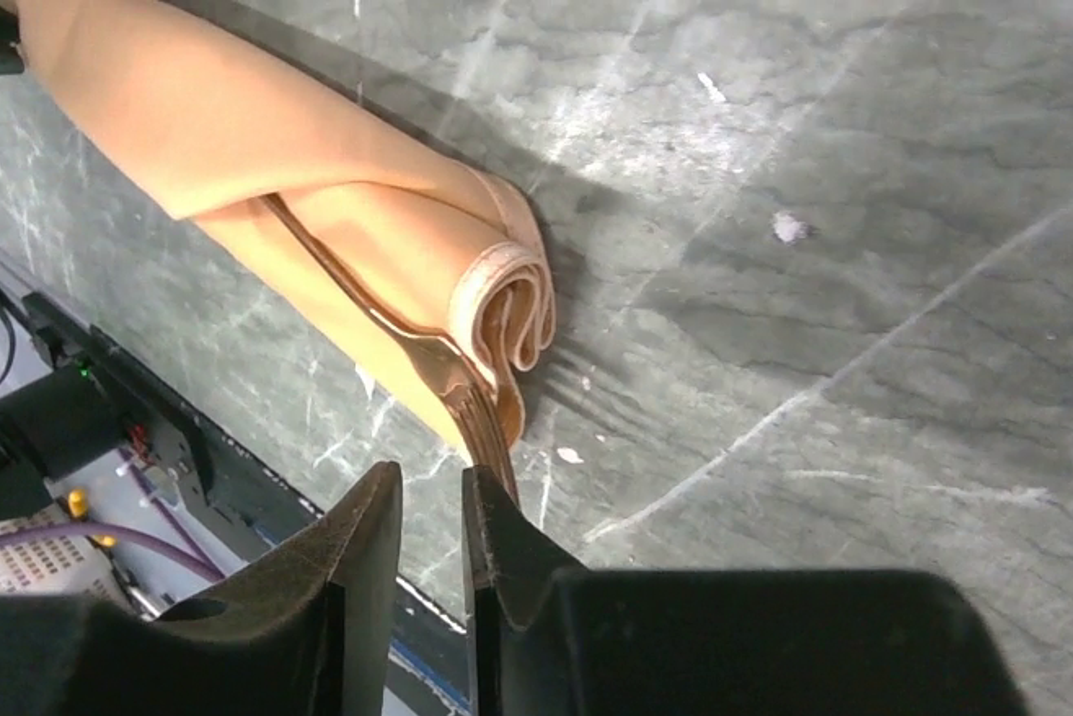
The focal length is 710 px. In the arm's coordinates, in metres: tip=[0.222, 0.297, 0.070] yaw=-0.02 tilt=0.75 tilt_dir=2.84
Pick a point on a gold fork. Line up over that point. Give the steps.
Gold fork: at (449, 374)
Spot straight below the gripper: (591, 353)
Gap right in the image: about -0.023 m
Gap up in the image: about -0.001 m
Image right, in the arm's axes = (cos(yaw), sin(yaw)) = (cos(-0.02), sin(-0.02)) = (1.000, -0.020)
Image up, in the arm's axes = (-sin(yaw), cos(yaw)) = (0.020, 1.000)
Move = gap right * image right + gap up * image up = -0.023 * (1.000, -0.020) + (-0.001) * (0.020, 1.000) = (-0.023, -0.001) m
New position = tip + move = (0.222, 0.297) + (-0.023, -0.001) = (0.199, 0.296) m
Distance to move = sqrt((-0.023)^2 + (-0.001)^2) = 0.023 m
Already lined up (within 0.02 m)? 0.023 >= 0.02, so no
